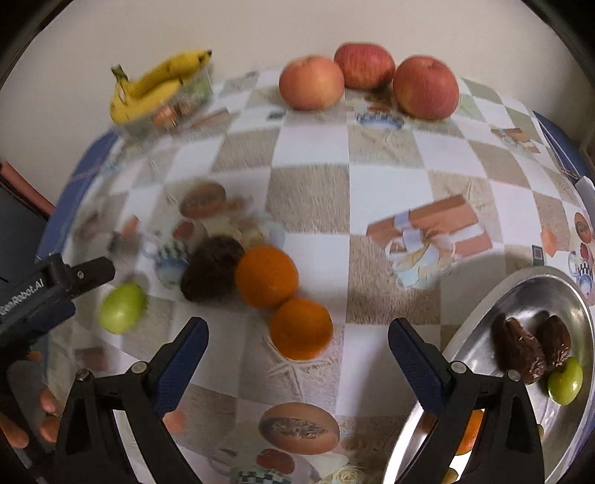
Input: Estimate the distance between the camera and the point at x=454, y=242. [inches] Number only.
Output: 5.4
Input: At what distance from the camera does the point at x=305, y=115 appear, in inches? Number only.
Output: 8.4
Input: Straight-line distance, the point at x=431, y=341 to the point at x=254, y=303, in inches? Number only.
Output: 4.6
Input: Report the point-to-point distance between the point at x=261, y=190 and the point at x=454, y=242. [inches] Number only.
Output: 6.2
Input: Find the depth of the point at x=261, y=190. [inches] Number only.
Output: 7.2
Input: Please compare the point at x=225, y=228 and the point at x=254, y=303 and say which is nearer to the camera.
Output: point at x=254, y=303
